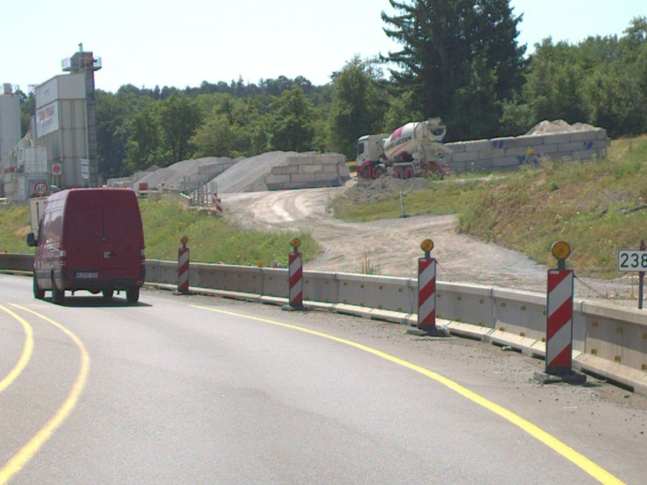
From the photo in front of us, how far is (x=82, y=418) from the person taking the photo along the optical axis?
17564 millimetres

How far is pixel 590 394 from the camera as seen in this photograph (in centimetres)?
2020

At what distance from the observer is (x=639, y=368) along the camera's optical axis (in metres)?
22.0

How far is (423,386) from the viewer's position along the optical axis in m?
21.5

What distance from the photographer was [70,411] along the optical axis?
1818cm

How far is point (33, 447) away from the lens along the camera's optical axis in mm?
15037

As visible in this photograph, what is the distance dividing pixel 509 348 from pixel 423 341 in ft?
5.99

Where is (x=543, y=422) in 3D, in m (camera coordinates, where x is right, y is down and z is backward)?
(1.79, 1.46, -17.32)

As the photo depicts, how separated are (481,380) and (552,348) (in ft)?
15.5

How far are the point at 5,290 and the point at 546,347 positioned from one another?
56.5ft

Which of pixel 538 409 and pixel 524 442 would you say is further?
pixel 538 409

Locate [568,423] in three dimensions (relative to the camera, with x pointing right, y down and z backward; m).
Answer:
(1.98, 1.46, -17.23)

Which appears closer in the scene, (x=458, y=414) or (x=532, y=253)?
(x=458, y=414)

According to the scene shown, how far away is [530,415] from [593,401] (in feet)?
5.44

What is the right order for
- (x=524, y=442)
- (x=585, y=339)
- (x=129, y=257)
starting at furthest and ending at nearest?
1. (x=129, y=257)
2. (x=585, y=339)
3. (x=524, y=442)

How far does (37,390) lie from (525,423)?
5.48 m

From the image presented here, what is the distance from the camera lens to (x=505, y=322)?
30899mm

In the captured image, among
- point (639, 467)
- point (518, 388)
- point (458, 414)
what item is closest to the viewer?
point (639, 467)

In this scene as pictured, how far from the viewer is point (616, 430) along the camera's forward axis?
54.7 feet

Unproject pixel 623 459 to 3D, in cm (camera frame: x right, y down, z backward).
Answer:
(203, 146, -1441)

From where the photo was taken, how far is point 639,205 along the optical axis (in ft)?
258

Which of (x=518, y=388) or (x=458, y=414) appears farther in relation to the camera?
(x=518, y=388)

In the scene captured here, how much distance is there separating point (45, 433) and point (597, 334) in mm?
9882
